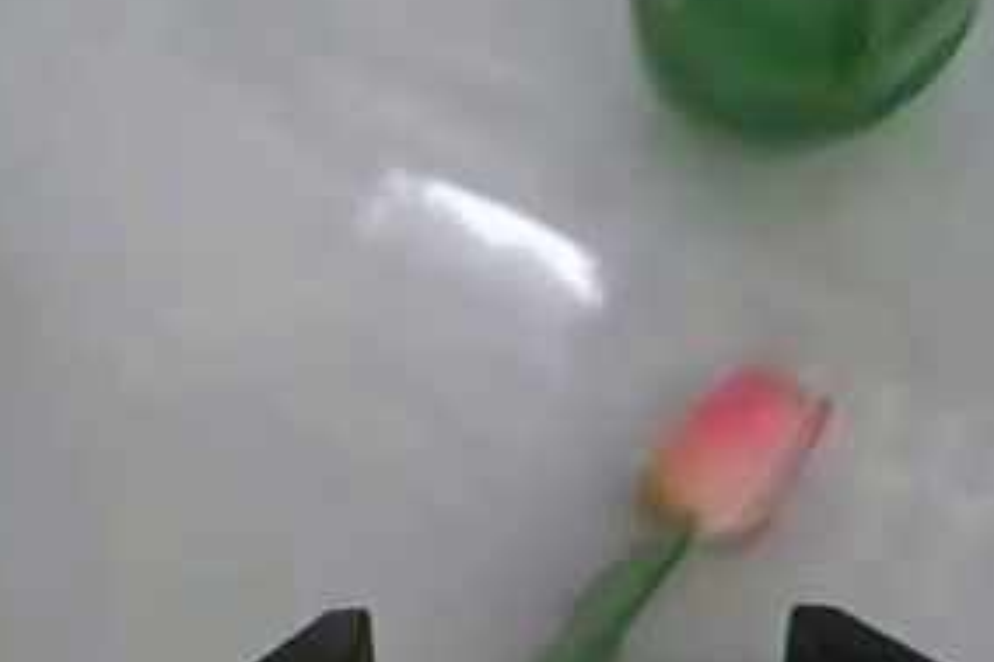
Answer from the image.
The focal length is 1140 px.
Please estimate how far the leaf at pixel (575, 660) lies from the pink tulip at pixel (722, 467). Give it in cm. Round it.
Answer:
6 centimeters
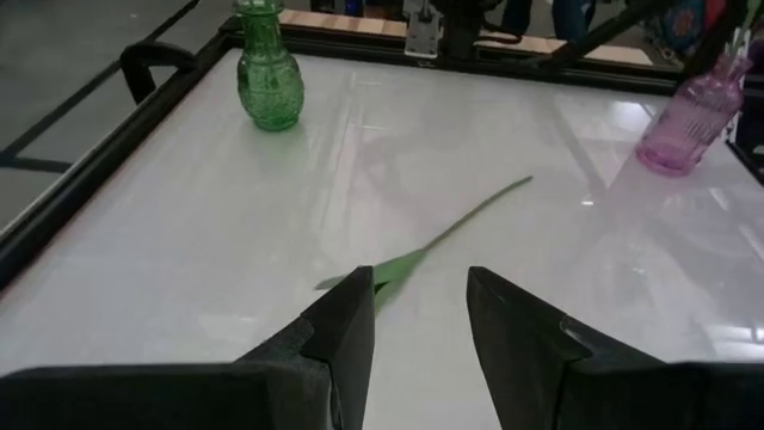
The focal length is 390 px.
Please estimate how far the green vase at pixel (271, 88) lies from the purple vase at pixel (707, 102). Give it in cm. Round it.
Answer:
47 centimeters
